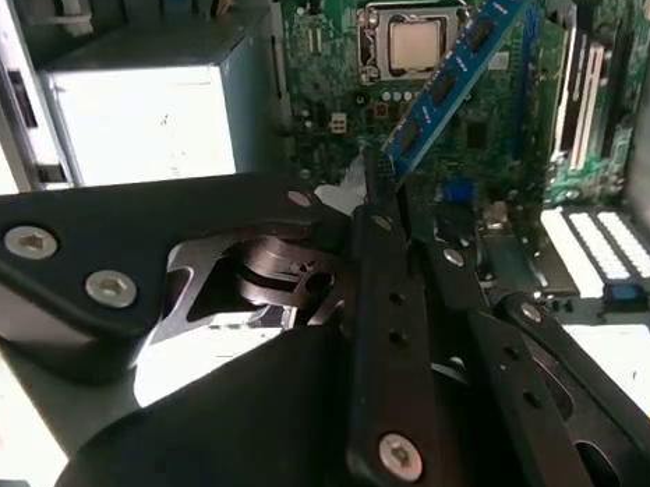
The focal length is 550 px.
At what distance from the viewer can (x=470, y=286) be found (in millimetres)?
118

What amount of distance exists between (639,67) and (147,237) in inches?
14.99

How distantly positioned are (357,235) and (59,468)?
0.070 meters

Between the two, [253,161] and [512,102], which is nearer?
[253,161]

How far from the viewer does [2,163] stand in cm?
25.4

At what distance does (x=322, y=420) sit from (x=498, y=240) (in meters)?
0.336

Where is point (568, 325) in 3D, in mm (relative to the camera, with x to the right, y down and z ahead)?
(128, 43, 286)

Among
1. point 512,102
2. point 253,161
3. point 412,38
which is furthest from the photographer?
point 512,102

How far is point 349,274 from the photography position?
105 mm

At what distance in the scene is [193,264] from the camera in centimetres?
9.7

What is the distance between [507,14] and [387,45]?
0.222 m

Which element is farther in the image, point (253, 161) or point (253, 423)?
point (253, 161)

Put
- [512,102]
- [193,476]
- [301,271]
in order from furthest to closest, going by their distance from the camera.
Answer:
[512,102], [301,271], [193,476]

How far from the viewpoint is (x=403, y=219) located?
0.142 metres

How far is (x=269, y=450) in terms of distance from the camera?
0.227ft

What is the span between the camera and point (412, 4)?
0.346 meters

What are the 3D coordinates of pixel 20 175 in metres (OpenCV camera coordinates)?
(-0.141, -0.032, 0.257)

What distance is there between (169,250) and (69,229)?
0.015 m

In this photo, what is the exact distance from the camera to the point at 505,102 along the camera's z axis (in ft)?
1.244

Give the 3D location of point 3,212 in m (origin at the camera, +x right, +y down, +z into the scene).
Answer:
(-0.045, -0.004, 0.079)

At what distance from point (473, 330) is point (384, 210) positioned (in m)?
0.044

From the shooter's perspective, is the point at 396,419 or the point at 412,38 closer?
the point at 396,419

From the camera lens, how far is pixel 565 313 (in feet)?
0.992
